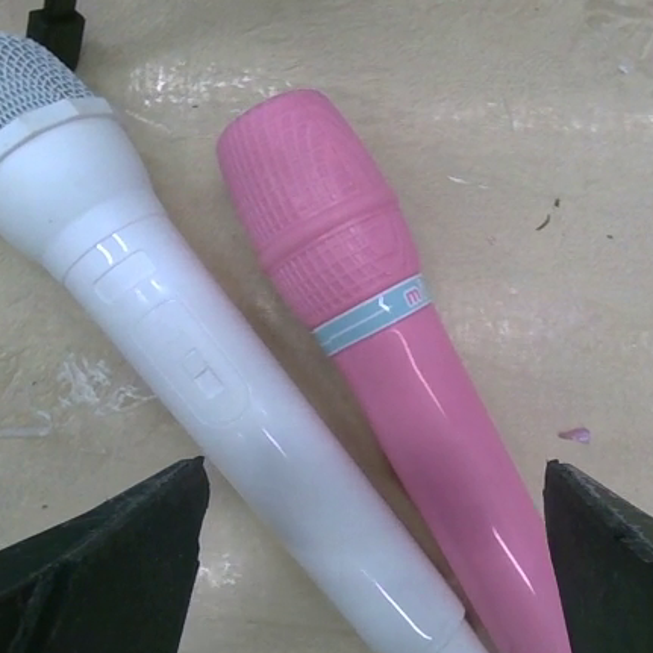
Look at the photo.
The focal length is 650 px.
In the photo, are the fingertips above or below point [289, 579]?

The fingertips appear above point [289, 579] in the photo.

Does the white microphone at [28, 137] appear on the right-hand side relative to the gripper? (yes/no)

No.

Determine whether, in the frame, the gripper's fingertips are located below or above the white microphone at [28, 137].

In the frame, the gripper's fingertips are below the white microphone at [28, 137].

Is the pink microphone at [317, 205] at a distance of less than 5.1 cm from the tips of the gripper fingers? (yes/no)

No.

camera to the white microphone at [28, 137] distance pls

Estimated at 16.3 cm.

